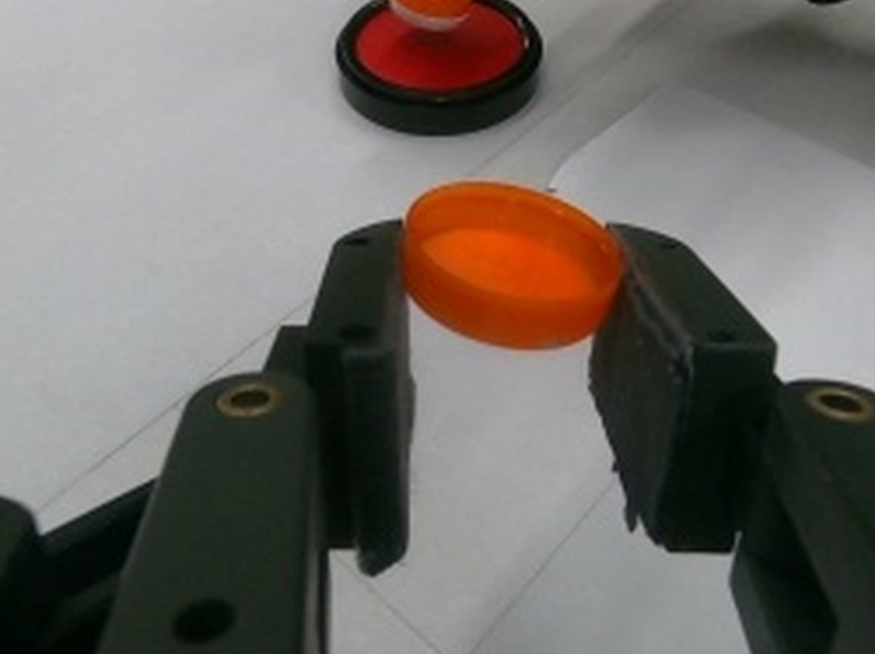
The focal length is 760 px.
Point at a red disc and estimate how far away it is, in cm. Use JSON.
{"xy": [439, 61], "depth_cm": 24.8}
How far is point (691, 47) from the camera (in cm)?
27.3
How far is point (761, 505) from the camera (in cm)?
7.9
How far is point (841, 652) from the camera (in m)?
0.06
